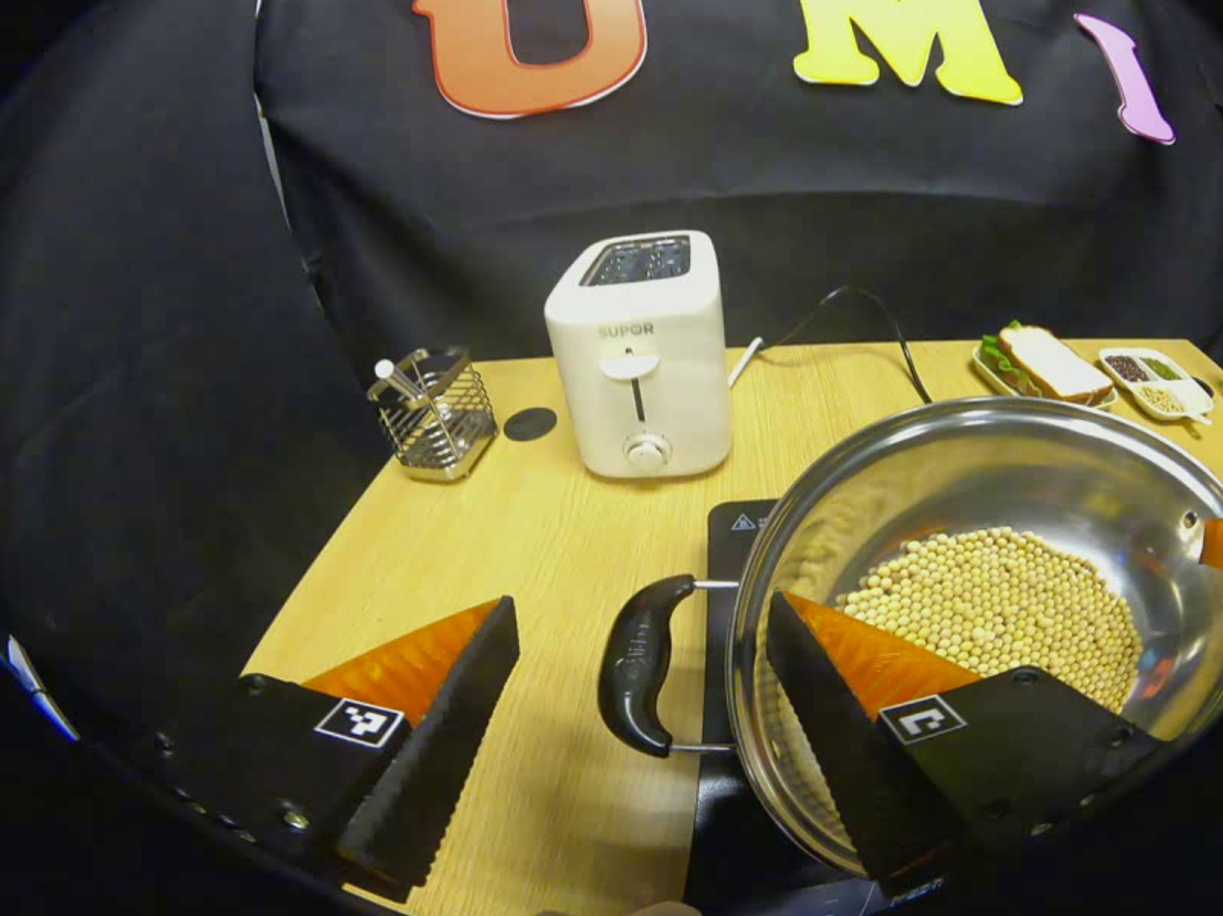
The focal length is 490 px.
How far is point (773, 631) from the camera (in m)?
0.131
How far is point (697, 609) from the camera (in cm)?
23.9
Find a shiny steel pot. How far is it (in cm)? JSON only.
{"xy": [1045, 467], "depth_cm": 19.1}
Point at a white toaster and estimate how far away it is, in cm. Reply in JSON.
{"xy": [637, 296], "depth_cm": 29.4}
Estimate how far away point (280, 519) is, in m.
0.514
